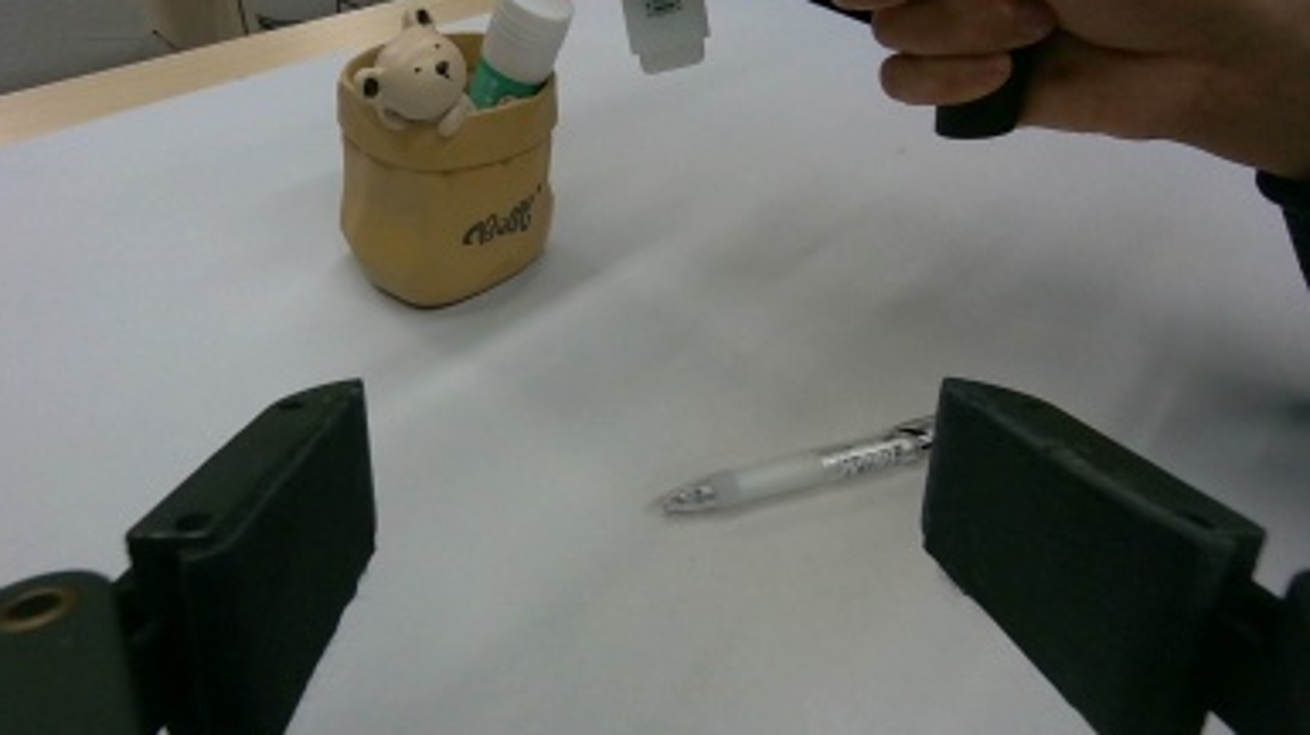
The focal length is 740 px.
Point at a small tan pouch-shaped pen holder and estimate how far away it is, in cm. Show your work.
Pixel: (444, 195)
Opposite edges: (345, 174), (549, 183)
Apparent size = √((549 - 345)² + (183 - 174)²) = 204 px
Physical size ≈ 7.4 cm
Distance = focal length · physical size / apparent size = 740 · 7.4 / 204 = 26.8 cm
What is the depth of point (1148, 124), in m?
0.222
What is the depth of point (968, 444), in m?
0.091
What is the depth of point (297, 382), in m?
0.255
